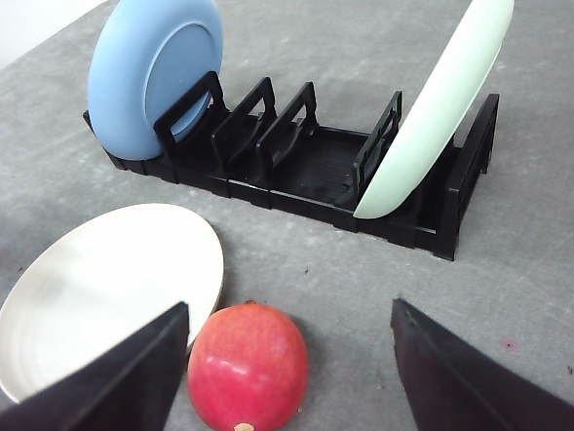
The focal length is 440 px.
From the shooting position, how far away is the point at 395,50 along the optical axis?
580mm

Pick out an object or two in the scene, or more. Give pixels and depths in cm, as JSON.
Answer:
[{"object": "pale green plate", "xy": [446, 104], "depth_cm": 24.6}, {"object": "blue plate", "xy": [155, 64], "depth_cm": 40.1}]

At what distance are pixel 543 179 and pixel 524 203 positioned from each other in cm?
3.3

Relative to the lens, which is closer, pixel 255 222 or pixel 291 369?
pixel 291 369

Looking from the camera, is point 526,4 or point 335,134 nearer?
point 335,134

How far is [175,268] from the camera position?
0.41 meters

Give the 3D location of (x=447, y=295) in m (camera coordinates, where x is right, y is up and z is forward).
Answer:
(0.121, -0.061, 0.333)

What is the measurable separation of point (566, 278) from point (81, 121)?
2.024ft

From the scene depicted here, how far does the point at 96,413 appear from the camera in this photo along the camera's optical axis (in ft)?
0.25

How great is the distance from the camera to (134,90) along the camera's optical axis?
396 mm

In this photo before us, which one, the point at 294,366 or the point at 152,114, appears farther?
the point at 152,114

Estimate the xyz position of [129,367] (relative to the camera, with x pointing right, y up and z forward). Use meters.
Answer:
(-0.031, -0.030, 0.088)

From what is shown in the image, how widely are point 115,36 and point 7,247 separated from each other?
27.3 cm

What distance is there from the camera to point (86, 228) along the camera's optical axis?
438 millimetres

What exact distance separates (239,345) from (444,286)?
0.555 ft

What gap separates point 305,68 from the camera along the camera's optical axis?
59.7 cm

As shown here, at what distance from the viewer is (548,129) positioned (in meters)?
0.43

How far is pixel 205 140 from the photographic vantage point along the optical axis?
1.685 feet
